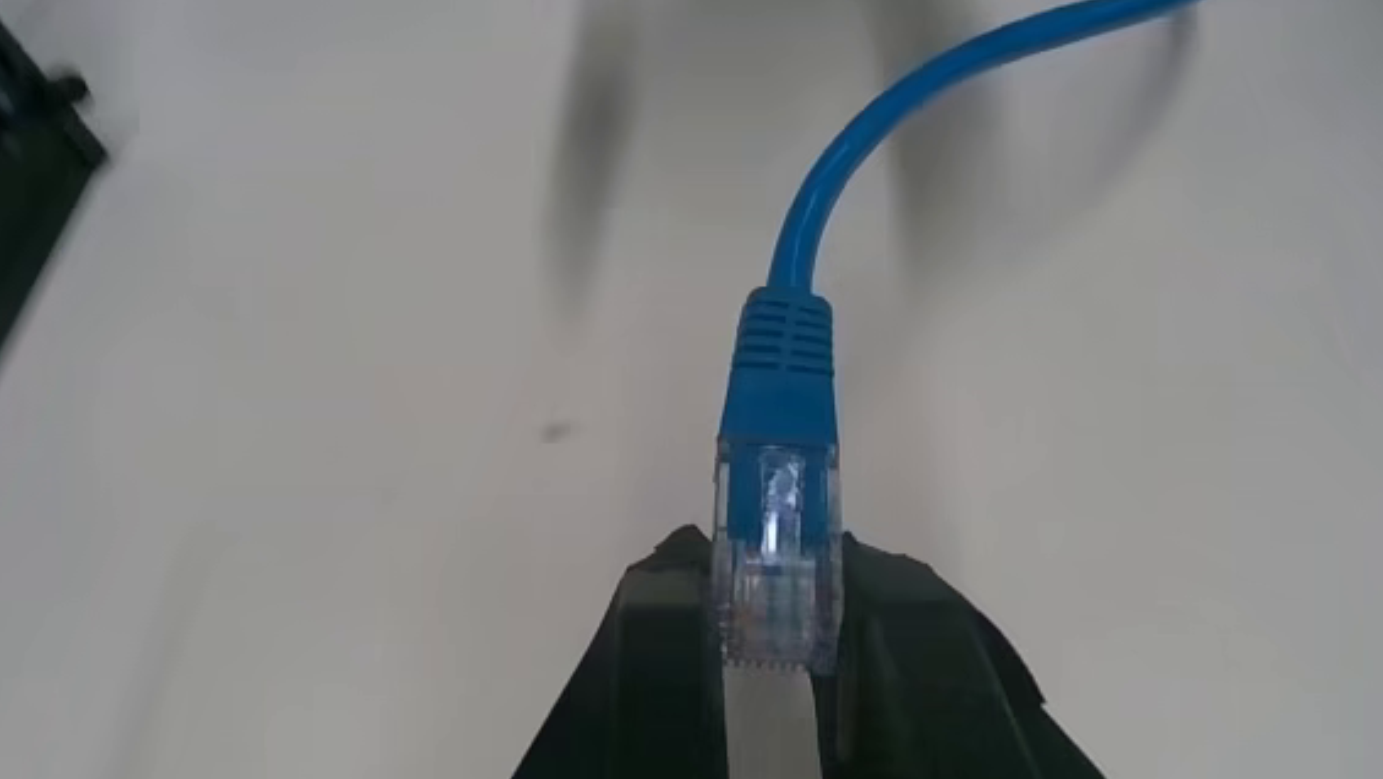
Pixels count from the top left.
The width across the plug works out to 11 mm.
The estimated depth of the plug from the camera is 91 mm.
